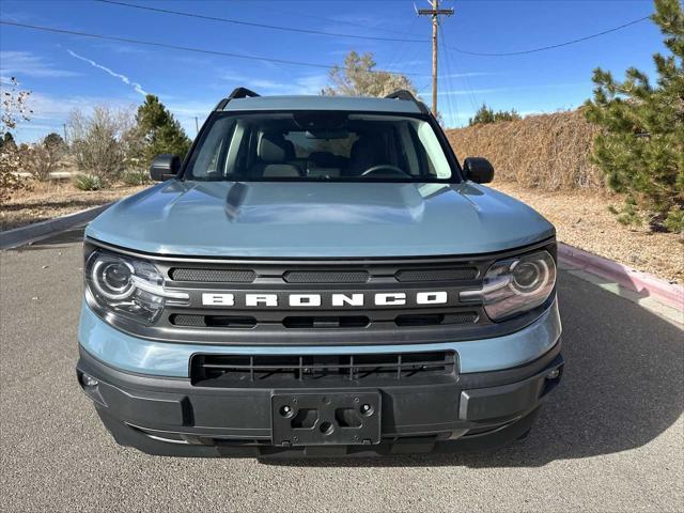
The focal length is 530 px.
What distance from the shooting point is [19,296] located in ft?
17.6

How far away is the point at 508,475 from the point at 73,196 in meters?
17.2

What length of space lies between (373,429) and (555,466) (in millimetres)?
1200

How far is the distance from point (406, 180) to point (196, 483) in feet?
6.31

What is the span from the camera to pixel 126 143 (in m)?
24.4

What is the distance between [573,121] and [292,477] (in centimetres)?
1518

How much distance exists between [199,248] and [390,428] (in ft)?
3.11

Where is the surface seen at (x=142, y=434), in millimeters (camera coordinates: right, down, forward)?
(-780, 696, 2057)

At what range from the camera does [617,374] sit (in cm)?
354

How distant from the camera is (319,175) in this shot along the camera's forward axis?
3.22m

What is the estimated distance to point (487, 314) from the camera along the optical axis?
6.57ft

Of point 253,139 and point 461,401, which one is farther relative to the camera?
point 253,139

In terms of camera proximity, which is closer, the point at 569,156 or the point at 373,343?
the point at 373,343

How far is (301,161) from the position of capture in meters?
3.39

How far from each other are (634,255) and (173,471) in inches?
259

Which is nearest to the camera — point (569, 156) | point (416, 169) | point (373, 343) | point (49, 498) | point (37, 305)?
point (373, 343)

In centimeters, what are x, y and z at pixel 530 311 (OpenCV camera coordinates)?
(75, 22, 210)

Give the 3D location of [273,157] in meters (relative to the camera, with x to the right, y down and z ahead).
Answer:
(-0.45, -0.64, 3.42)

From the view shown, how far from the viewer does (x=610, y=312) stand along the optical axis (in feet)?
15.8

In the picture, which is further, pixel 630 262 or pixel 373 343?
pixel 630 262

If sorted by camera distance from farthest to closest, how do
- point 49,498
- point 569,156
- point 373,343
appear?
1. point 569,156
2. point 49,498
3. point 373,343

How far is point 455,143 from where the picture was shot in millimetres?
26266

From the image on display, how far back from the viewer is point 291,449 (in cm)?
200
